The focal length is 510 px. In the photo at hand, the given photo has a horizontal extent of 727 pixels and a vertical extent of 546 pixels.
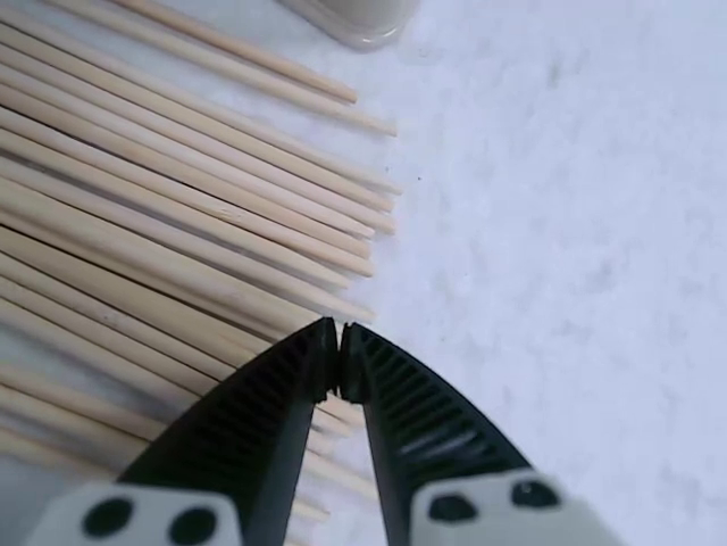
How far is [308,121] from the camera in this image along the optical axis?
0.202 m

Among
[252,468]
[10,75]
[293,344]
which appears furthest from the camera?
[10,75]

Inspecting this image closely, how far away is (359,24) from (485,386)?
0.152 m

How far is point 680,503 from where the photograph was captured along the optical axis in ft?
0.684

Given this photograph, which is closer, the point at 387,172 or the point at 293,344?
the point at 293,344

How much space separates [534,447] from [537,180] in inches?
4.38

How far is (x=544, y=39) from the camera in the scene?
242mm

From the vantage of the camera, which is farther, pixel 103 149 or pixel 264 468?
pixel 103 149

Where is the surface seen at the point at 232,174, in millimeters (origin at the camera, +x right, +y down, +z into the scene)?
(-52, -36, 188)

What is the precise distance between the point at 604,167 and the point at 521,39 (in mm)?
71

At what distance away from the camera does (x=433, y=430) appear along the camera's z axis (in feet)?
0.310

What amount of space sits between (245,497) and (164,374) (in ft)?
0.334

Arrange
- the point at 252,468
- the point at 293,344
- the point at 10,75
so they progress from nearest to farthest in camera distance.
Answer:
the point at 252,468 < the point at 293,344 < the point at 10,75

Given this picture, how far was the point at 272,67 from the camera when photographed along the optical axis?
0.200m

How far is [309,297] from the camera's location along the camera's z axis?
0.184 metres

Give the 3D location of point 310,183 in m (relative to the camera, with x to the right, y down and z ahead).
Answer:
(-0.024, -0.034, 0.195)

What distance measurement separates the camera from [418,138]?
21.3cm

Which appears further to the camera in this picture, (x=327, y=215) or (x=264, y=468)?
(x=327, y=215)

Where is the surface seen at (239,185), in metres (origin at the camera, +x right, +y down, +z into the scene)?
(-0.049, -0.032, 0.187)

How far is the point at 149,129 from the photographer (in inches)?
7.26

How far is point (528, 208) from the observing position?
0.720ft

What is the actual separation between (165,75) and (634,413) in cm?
22.8

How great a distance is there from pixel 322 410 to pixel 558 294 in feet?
0.358
